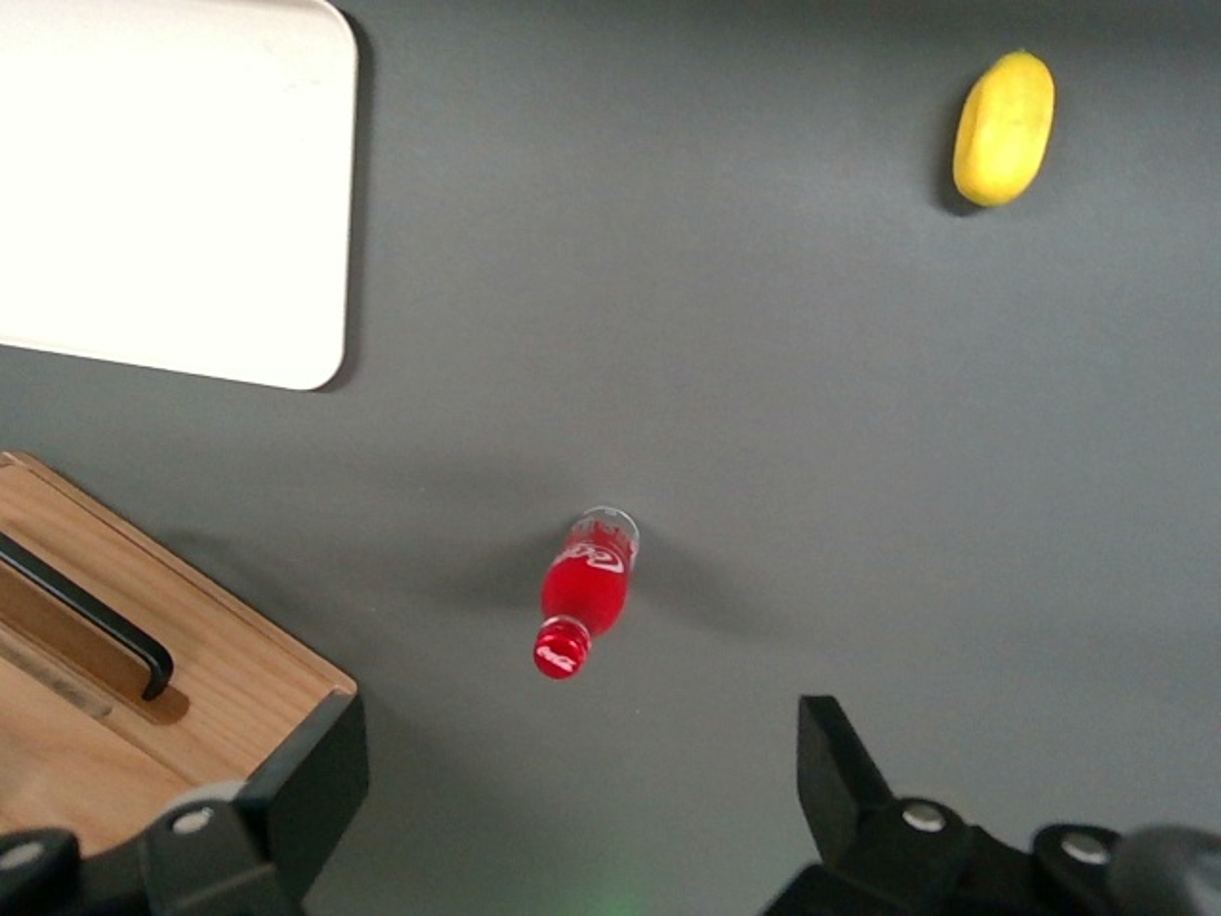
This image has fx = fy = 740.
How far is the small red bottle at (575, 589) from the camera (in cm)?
45.8
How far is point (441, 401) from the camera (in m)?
0.557
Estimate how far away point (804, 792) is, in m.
0.136
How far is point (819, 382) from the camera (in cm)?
52.7
